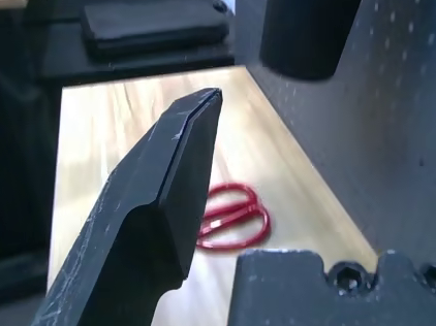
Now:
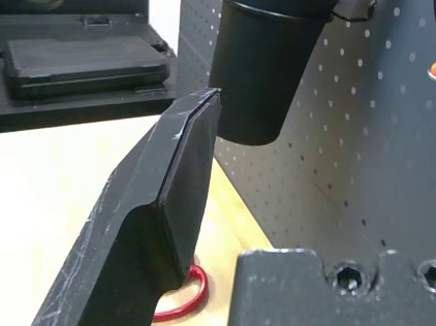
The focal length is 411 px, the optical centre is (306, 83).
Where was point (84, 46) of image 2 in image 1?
[149, 9]
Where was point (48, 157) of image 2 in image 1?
[122, 107]
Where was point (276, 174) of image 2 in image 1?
[333, 120]
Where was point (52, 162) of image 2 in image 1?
[126, 111]
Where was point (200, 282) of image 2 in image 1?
[263, 218]
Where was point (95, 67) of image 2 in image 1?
[160, 27]
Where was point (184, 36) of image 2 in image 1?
out of view
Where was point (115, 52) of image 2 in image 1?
[177, 12]
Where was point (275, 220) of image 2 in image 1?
[333, 165]
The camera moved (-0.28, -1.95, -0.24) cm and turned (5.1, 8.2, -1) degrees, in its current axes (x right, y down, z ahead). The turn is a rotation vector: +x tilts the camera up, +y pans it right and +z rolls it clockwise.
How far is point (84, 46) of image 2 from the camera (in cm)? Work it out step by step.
In image 1: (149, 9)
Lens distortion: small
With the camera's turn undone = (149, 9) rotated by (-5.1, -8.2, 1) degrees = (81, 39)
Shift in y = 39 - 46 = -7 px, too small to triangulate
Estimated depth ~ 101.6 cm
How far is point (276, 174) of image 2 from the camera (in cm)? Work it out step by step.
In image 1: (333, 120)
Lens distortion: small
With the camera's turn undone = (333, 120) rotated by (-5.1, -8.2, 1) degrees = (273, 157)
Shift in y = 157 - 174 = -17 px
Pixels from centre = 157 - 83 = 74 px
Depth = (focal length * move down - pixels from centre * move ahead) / shift = (411 * (-1.95) - 74 * (-0.24)) / (-17) = (-801.45 - (-17.76)) / (-17) = -783.69 / (-17) = 46.1 cm
